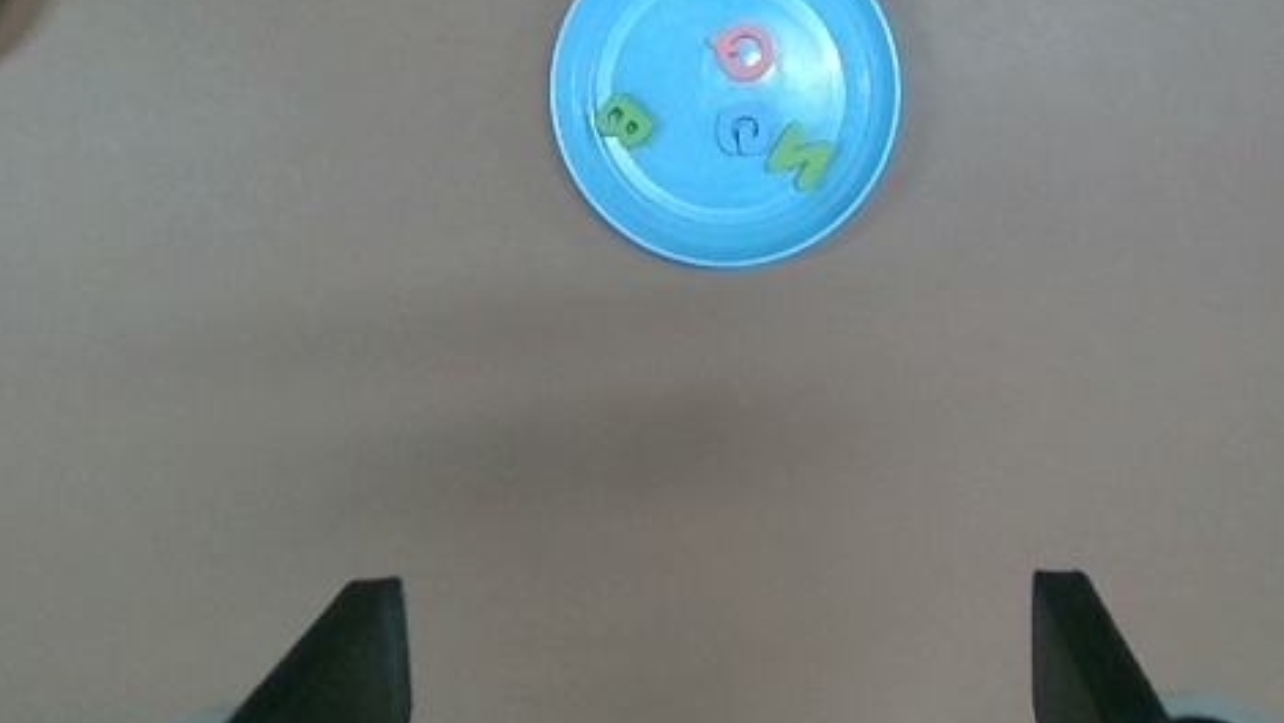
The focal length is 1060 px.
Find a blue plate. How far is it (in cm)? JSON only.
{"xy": [724, 64], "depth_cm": 61.5}
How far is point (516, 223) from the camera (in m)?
0.631
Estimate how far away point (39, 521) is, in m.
0.656
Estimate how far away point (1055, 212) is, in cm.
61.7
